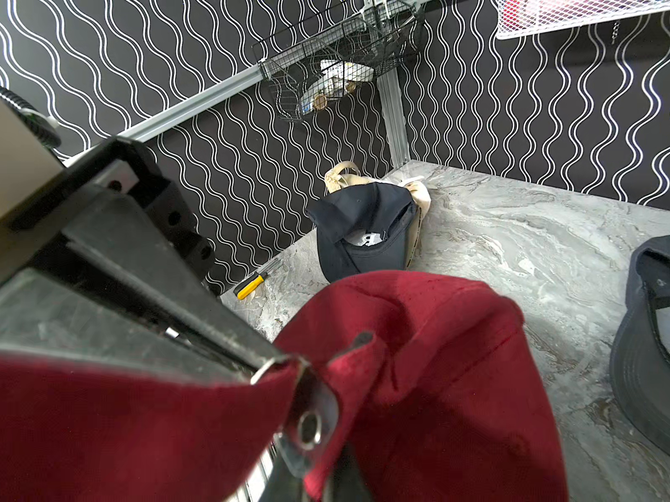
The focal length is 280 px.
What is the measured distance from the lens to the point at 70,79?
46.3cm

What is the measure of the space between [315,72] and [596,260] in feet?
2.20

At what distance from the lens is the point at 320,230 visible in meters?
0.55

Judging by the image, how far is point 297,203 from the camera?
2.713ft

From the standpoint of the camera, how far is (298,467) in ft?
0.20

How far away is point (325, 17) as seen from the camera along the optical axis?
0.68 m

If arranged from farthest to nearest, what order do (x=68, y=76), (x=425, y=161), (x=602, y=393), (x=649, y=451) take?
1. (x=425, y=161)
2. (x=68, y=76)
3. (x=602, y=393)
4. (x=649, y=451)

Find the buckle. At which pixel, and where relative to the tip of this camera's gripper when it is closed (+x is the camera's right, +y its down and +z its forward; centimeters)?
(310, 426), offset (0.0, -1.3, -3.4)

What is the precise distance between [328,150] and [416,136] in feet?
0.94

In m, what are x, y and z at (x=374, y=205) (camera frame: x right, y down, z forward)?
(0.080, -0.088, 0.587)

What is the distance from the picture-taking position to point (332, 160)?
84.5 centimetres

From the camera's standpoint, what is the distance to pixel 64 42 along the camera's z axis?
44.5 centimetres

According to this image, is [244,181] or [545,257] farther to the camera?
[244,181]

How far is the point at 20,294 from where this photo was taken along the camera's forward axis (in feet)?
0.21

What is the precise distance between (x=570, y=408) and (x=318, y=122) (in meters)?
0.73

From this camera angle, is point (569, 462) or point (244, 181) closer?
point (569, 462)

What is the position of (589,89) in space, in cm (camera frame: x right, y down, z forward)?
(44.2, -26.3, 51.7)

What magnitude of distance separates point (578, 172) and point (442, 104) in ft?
1.12

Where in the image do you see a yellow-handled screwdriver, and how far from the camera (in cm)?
(255,280), 69.2 cm
